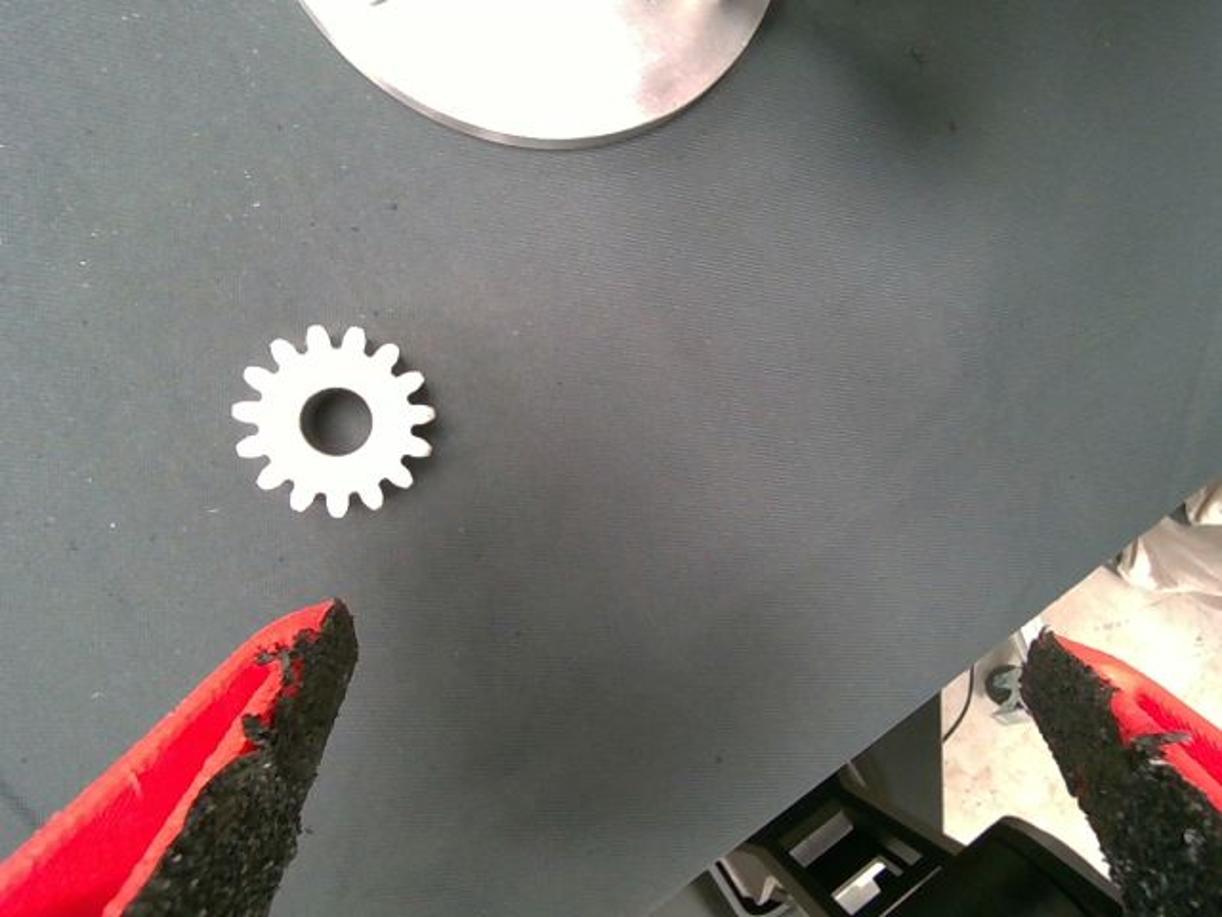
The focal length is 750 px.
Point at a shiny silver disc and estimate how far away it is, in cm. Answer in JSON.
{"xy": [510, 71], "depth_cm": 18.1}
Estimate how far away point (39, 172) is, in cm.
16.3
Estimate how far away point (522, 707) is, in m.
0.199
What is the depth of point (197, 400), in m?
0.173
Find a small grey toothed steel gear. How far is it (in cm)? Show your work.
Pixel: (329, 367)
Endpoints: (246, 369), (402, 461)
Size in pixels = √((402 - 246)² + (461 - 369)²) = 181 px
Actual size ≈ 3.7 cm
Depth = focal length · actual size / size in pixels = 750 · 3.7 / 181 = 15.3 cm
